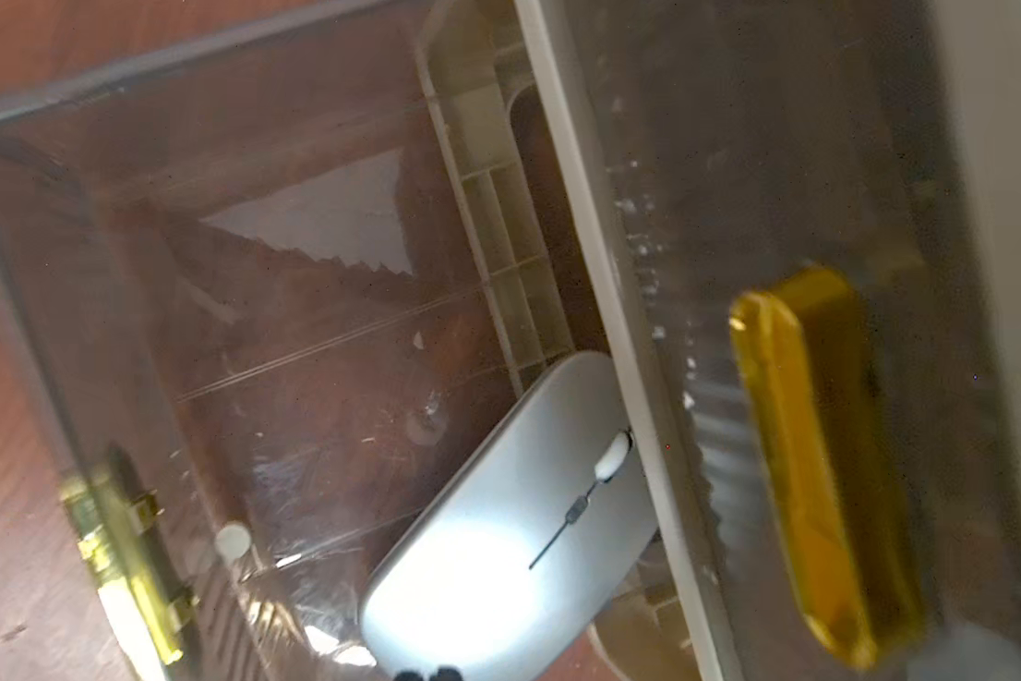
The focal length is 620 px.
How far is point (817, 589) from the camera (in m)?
0.085
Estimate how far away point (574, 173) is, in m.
0.120
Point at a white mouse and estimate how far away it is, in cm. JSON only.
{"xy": [509, 564], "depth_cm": 17.4}
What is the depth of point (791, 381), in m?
0.078
